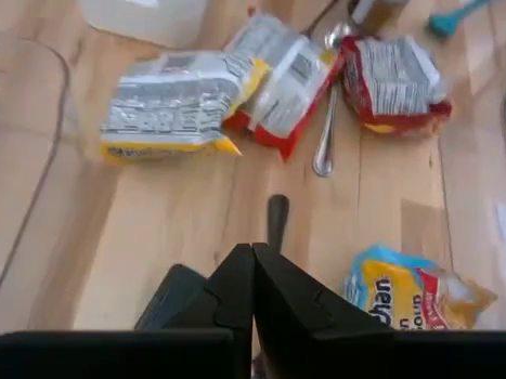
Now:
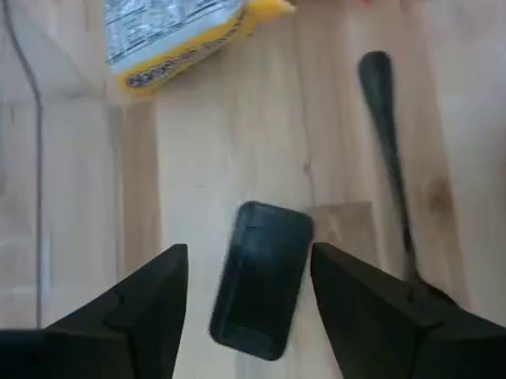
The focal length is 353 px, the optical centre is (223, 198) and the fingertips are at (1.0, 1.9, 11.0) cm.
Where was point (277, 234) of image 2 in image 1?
[190, 288]
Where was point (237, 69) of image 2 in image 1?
[190, 171]
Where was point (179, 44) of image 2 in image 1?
[161, 143]
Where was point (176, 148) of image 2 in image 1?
[126, 209]
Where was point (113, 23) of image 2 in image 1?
[116, 107]
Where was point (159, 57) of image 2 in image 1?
[143, 145]
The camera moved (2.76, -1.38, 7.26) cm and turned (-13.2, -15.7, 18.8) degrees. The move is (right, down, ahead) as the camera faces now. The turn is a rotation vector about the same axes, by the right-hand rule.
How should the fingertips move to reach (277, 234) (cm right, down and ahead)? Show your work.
In image 1: (190, 288)
Lens distortion: small
Without the rotation = (190, 288) rotated by (13.2, 15.7, -18.8) degrees = (303, 197)
Shift in y = 197 − 234 = -37 px
Pixels from centre = 197 − 198 = -1 px
Depth = (focal length × move down − pixels from centre × move ahead) / shift = (353 × (-1.38) − (-1) × 7.26) / (-37) = (-487.14 − (-7.26)) / (-37) = -479.88 / (-37) = 13.0 cm
Right of the camera = (x − centre x) × depth / focal length = (277 − 223) × 13.0 / 353 = 2.0 cm
Down from the camera = (y − centre y) × depth / focal length = (234 − 198) × 13.0 / 353 = 1.3 cm
From the fingertips = (right, down, depth) − fingertips = (2.0, 1.3, 13.0) − (1.0, 1.9, 11.0) = (1.0, -0.6, 2.0) cm
If I closed now, would that point be between the fingertips? no
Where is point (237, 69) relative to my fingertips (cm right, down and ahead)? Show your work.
In image 1: (190, 171)
Lens distortion: small
Without the rotation = (190, 171) rotated by (13.2, 15.7, -18.8) degrees = (266, 83)
Shift in x = 266 − 237 = 29 px
Pixels from centre = 266 − 223 = 43 px
Depth = (focal length × move right − pixels from centre × move ahead) / shift = (353 × 2.76 − 43 × 7.26) / 29 = (974.28 − 312.18) / 29 = 662.1 / 29 = 22.8 cm
Right of the camera = (x − centre x) × depth / focal length = (237 − 223) × 22.8 / 353 = 0.9 cm
Down from the camera = (y − centre y) × depth / focal length = (69 − 198) × 22.8 / 353 = -8.3 cm
From the fingertips = (right, down, depth) − fingertips = (0.9, -8.3, 22.8) − (1.0, 1.9, 11.0) = (-0.1, -10.2, 11.8) cm
If I closed now, would that point be between the fingertips? no
